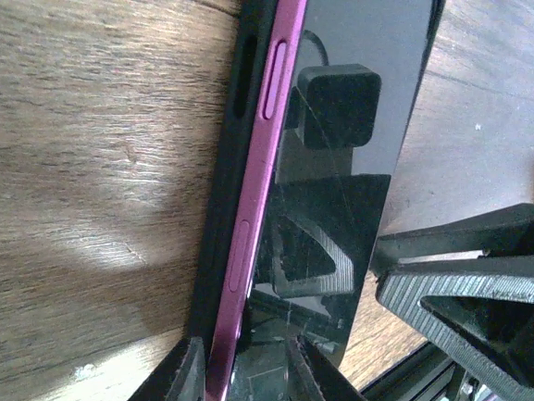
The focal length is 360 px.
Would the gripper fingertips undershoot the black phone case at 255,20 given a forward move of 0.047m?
nope
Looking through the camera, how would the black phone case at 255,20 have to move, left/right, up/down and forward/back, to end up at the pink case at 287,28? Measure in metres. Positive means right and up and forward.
+0.007, -0.003, -0.002
